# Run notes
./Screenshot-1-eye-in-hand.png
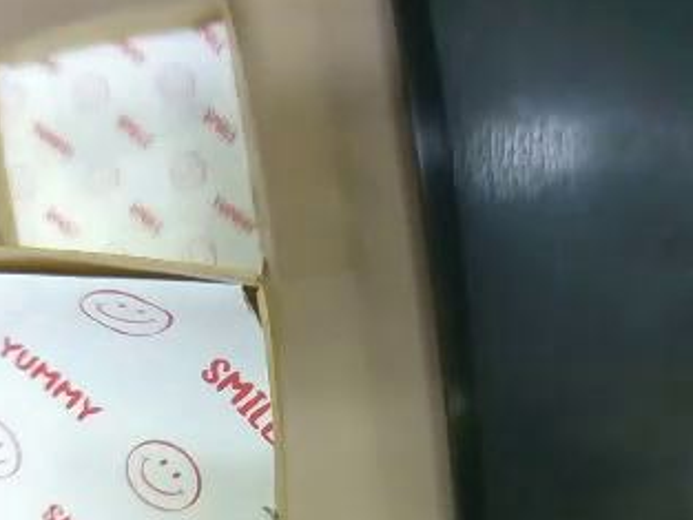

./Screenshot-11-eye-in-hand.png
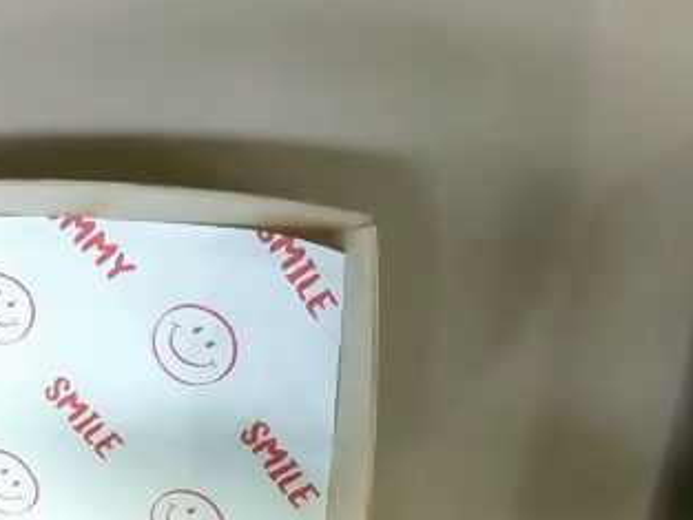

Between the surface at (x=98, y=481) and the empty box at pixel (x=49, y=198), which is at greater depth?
Between the surface at (x=98, y=481) and the empty box at pixel (x=49, y=198), the more distant from the lens is the surface at (x=98, y=481).
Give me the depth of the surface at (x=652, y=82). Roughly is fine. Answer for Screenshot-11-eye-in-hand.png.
The surface at (x=652, y=82) has a depth from the camera of 14 centimetres.
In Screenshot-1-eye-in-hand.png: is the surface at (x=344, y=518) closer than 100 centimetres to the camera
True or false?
true
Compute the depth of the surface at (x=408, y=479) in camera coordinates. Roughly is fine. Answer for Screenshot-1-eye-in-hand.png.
The surface at (x=408, y=479) sits 43 centimetres from the camera.
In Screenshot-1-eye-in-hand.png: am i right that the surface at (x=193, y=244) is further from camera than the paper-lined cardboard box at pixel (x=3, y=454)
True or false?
true
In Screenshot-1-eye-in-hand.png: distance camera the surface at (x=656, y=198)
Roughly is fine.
Measured from the camera, the surface at (x=656, y=198) is 39 centimetres away.
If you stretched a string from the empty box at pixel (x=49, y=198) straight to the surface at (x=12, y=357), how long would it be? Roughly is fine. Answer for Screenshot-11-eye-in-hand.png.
Taking depth into account, the empty box at pixel (x=49, y=198) and the surface at (x=12, y=357) are 4 centimetres apart.
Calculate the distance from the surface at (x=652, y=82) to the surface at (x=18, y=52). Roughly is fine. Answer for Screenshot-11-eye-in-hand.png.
The surface at (x=652, y=82) and the surface at (x=18, y=52) are 12 centimetres apart.
